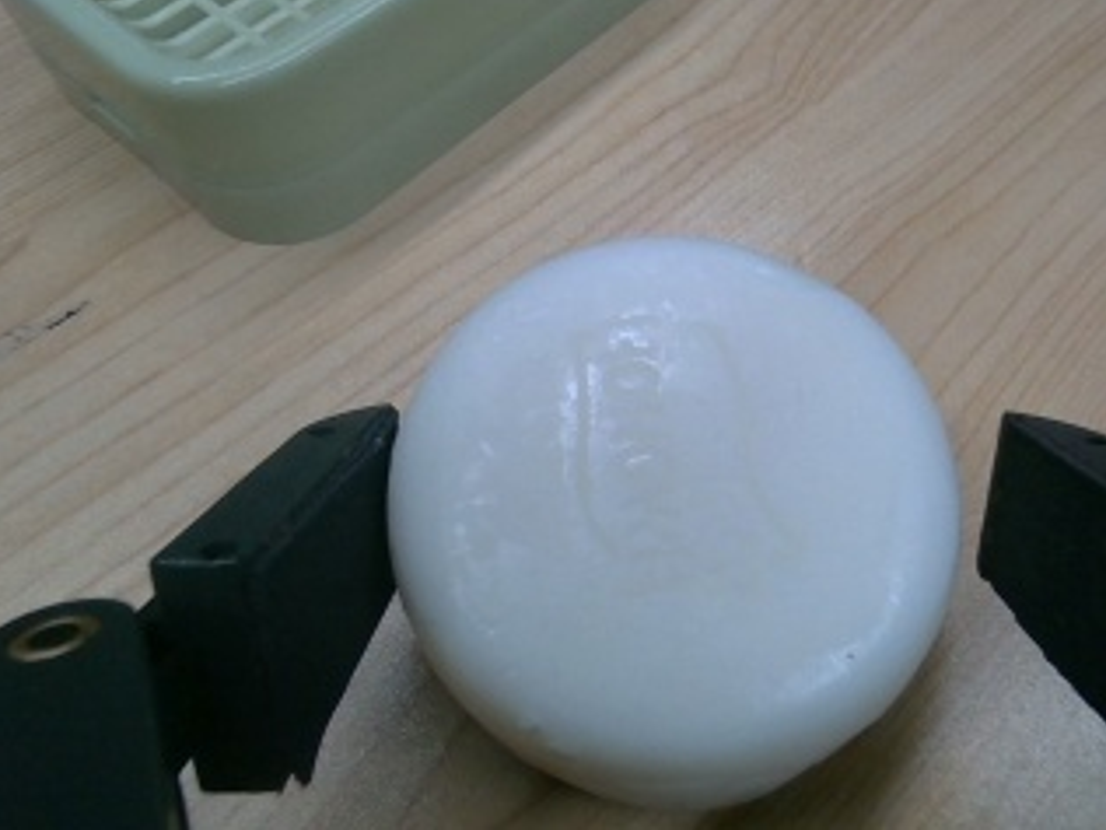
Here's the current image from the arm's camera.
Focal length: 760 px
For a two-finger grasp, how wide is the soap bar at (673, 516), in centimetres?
5.9
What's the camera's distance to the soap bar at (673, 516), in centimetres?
7.9
